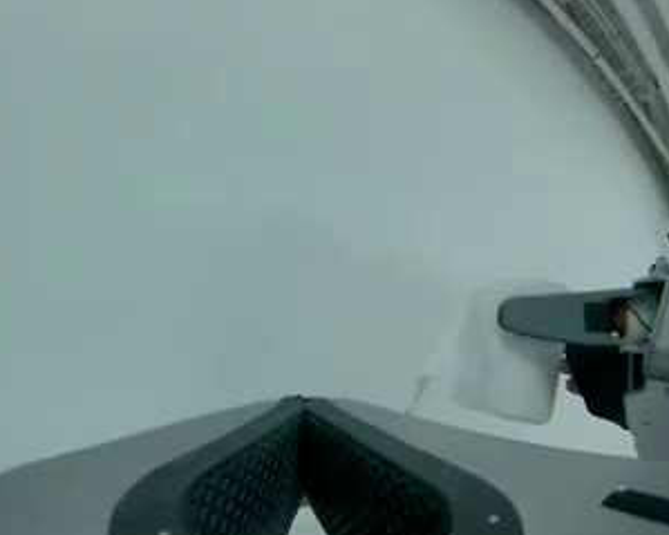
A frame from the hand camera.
Q: Camera distance of the surface at x=571, y=256? (in centimetres)
A: Looks like 87.8 centimeters.
Q: please estimate depth for the surface at x=195, y=137
(in centimetres)
A: Looks like 37.7 centimeters.
Q: I'd like the distance from the camera to the surface at x=130, y=25. (in centimetres)
A: The camera is 33.6 centimeters from the surface at x=130, y=25.
Q: The surface at x=173, y=404 — depth? (in centimetres)
A: Depth: 33.9 centimeters.
Q: Work out how far the surface at x=16, y=126 is from the camera's viewpoint. (in centimetres)
A: Its depth is about 26.4 centimeters.
